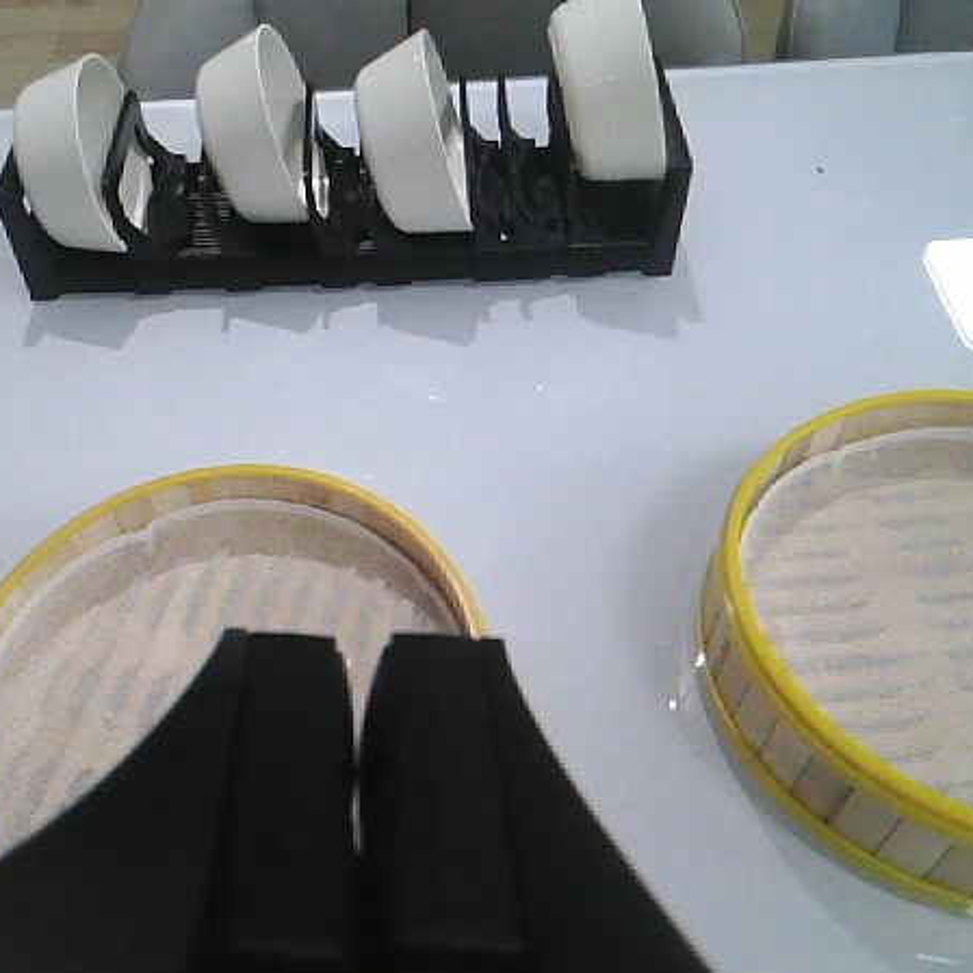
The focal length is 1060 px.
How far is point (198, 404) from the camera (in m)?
0.61
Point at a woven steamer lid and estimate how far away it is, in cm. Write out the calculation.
Location: (876, 597)
Edges: (877, 399), (877, 874)
Apparent size = 874 − 399 = 475 px
Real size ≈ 21.1 cm
Distance from the camera = focal length × real size / apparent size = 1060 × 21.1 / 475 = 47.1 cm
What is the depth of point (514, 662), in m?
0.50
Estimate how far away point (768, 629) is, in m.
0.46
